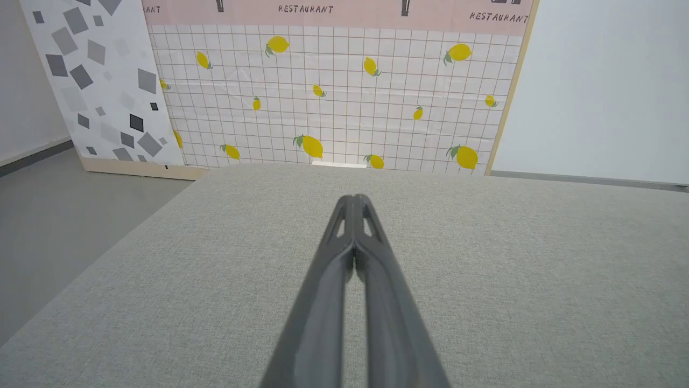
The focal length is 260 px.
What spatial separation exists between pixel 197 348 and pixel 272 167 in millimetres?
348

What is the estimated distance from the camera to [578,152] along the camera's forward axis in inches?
43.74

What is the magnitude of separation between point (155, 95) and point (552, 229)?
4.199ft

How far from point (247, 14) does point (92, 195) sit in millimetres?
1025

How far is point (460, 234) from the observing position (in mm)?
330

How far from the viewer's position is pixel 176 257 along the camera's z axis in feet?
1.010

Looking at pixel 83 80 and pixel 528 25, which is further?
pixel 83 80

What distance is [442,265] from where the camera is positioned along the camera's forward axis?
286 millimetres

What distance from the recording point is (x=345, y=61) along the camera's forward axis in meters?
0.880

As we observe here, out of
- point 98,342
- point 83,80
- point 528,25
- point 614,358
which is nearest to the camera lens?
point 614,358

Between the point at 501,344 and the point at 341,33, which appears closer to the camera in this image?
the point at 501,344

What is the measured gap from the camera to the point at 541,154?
3.719 ft

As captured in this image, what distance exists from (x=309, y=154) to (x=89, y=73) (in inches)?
36.51

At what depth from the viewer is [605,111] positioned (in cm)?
101.9

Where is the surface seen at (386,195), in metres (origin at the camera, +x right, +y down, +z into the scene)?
(0.068, 0.017, 0.415)

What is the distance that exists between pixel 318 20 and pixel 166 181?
0.988 meters

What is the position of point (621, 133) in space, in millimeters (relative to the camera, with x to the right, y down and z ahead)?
(1170, -215, 1051)

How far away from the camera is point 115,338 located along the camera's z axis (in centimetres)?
22.5

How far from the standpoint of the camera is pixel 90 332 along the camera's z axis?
0.754 feet

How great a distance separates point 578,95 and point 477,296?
1.191 m

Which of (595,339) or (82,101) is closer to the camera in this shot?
(595,339)

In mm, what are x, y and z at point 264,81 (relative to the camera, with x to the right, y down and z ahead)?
(-283, -371, 942)

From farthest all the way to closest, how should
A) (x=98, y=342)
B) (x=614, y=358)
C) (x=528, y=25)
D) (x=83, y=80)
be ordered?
(x=83, y=80) > (x=528, y=25) > (x=98, y=342) > (x=614, y=358)
